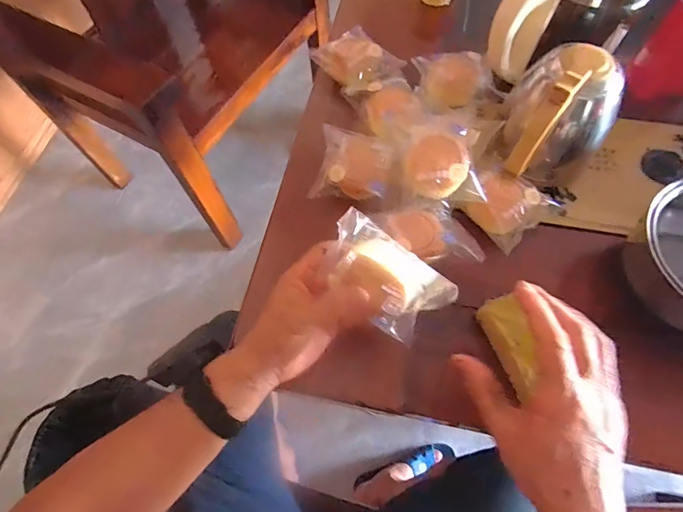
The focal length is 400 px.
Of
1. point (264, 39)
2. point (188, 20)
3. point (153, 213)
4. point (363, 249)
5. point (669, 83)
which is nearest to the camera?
point (363, 249)

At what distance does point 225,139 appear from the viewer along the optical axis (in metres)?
1.464

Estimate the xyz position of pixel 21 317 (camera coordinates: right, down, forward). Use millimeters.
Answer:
(-947, 182, 1179)

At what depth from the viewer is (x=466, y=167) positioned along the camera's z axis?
0.448m

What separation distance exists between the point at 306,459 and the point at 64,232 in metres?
1.099

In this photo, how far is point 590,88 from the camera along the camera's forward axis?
422mm

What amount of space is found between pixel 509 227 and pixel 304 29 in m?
0.845

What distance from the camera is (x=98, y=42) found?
1.076m

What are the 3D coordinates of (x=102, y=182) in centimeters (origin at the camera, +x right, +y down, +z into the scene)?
(-84.0, -25.9, 140.0)

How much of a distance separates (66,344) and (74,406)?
39.0 centimetres

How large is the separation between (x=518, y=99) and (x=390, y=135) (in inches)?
6.20

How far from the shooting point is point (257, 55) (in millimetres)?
1056

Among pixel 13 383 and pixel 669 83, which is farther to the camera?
pixel 13 383

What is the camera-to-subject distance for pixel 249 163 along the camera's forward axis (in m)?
1.537

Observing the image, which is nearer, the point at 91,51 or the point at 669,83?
the point at 669,83

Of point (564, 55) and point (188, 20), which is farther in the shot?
point (188, 20)

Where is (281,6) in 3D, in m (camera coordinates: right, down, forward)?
(-0.159, -0.666, 1.058)

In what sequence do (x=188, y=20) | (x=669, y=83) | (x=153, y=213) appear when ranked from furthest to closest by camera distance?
(x=153, y=213) > (x=188, y=20) > (x=669, y=83)

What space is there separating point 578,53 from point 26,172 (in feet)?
5.360

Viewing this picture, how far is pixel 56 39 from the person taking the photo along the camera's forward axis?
3.281 feet

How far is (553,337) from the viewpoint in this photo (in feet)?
0.939

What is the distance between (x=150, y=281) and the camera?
3.884ft

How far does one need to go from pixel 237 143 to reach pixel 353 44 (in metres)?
1.013
